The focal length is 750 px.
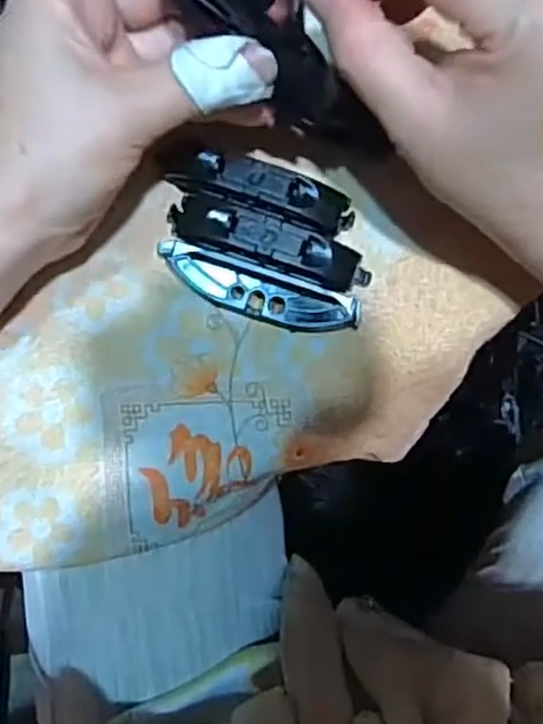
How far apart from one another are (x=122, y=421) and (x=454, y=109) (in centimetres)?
16.8

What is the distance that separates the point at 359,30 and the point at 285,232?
0.290ft

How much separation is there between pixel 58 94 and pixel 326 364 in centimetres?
13.9

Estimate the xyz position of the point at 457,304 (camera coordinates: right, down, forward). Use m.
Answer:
(0.076, -0.024, 0.306)

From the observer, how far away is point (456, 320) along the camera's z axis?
12.02 inches

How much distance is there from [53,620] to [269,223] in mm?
226

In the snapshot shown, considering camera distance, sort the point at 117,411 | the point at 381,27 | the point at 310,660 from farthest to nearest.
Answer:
the point at 310,660 → the point at 117,411 → the point at 381,27

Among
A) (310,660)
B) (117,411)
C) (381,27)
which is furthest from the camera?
(310,660)

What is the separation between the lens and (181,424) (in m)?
0.293

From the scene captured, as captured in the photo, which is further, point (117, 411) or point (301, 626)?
point (301, 626)

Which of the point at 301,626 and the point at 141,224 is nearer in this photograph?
the point at 141,224

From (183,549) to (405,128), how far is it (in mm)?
217

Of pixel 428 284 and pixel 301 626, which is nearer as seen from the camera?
pixel 428 284

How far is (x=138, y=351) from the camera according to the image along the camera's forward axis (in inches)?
11.64

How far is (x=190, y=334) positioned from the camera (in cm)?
30.0

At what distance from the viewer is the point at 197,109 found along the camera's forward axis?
0.237 m

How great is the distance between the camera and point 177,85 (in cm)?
23.3

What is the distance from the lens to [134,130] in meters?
0.233

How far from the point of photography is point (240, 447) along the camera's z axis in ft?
0.966

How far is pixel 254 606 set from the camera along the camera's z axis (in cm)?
40.0

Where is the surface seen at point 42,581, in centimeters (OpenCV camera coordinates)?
(-11.1, 10.7, 36.2)

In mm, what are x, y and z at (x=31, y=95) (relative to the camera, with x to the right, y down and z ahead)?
(-71, -79, 225)

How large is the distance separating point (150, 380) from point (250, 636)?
17.6cm
